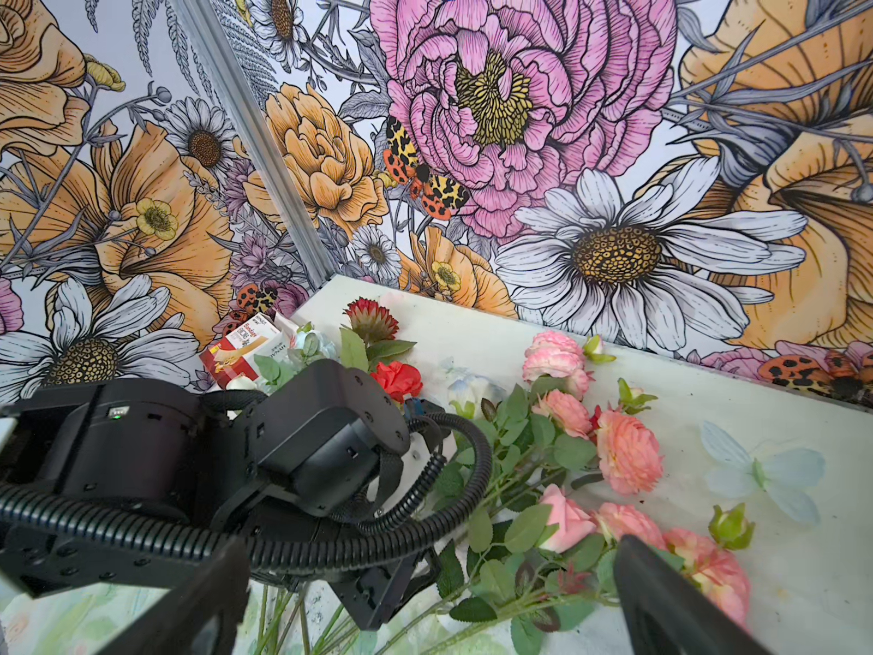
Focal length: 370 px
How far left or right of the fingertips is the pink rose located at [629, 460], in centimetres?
About 18.8 centimetres right, I think.
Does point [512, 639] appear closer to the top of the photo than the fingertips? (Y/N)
N.
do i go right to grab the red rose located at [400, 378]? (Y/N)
N
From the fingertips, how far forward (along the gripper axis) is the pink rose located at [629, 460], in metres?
0.203 metres in the pointing direction.
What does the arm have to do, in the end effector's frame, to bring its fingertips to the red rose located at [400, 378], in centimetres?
Shift 4.4 centimetres left, 18.3 centimetres down and 37.3 centimetres forward.
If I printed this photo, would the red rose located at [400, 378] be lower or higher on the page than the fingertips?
In the photo, the red rose located at [400, 378] appears higher than the fingertips.
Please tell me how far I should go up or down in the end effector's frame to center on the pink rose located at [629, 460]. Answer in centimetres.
It's 16.0 centimetres down in the gripper's frame.
